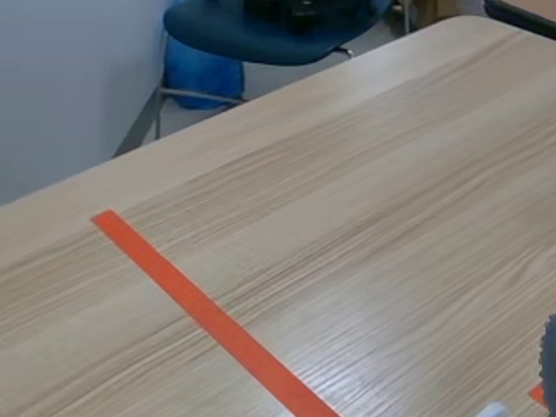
<question>The spot at pixel x=74, y=0 and the spot at pixel x=502, y=242: which of them is farther from the lens?
[A] the spot at pixel x=502, y=242
[B] the spot at pixel x=74, y=0</question>
<answer>B</answer>
<question>The spot at pixel x=535, y=60 and the spot at pixel x=520, y=130: which of them is farther from the lens?
[A] the spot at pixel x=520, y=130
[B] the spot at pixel x=535, y=60</question>
<answer>B</answer>
<question>The spot at pixel x=163, y=67 and the spot at pixel x=286, y=46: which of them is farther from the lens?
[A] the spot at pixel x=286, y=46
[B] the spot at pixel x=163, y=67</question>
<answer>B</answer>
<question>Quick one: depth of the spot at pixel x=507, y=205?
[A] 358 mm
[B] 553 mm</question>
<answer>B</answer>
<question>What's the 3D distance the spot at pixel x=535, y=60 to the spot at pixel x=502, y=242?
[A] 638 mm
[B] 312 mm
[C] 1302 mm
[D] 2659 mm</question>
<answer>B</answer>
